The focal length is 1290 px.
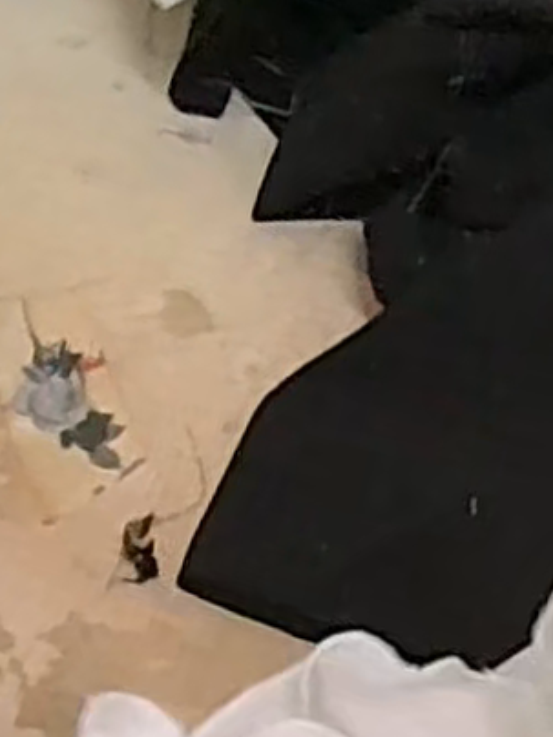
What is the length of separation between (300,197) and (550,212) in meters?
0.114

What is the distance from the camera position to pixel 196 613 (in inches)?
17.29

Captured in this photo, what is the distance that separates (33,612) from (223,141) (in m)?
0.245

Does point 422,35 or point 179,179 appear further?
point 179,179

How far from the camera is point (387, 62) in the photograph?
0.521 m

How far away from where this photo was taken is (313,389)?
484mm

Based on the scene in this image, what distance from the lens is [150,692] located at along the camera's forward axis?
1.381 ft

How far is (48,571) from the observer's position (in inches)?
17.35

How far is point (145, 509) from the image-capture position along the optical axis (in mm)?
460

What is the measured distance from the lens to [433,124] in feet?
1.652

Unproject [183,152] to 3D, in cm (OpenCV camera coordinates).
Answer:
(-4.2, -9.6, 57.7)

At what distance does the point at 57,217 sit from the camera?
21.41 inches

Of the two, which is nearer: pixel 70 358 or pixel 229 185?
pixel 70 358

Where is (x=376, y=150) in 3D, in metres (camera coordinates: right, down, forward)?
(0.040, -0.087, 0.520)

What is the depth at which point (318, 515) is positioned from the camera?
1.507ft

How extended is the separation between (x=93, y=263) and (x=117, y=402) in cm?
7.2

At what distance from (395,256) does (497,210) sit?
0.043 metres

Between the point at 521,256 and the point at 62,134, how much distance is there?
0.220m

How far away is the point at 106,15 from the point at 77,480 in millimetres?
267

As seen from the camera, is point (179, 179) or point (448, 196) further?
point (179, 179)

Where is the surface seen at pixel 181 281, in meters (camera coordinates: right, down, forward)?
(-0.039, -0.035, 0.528)
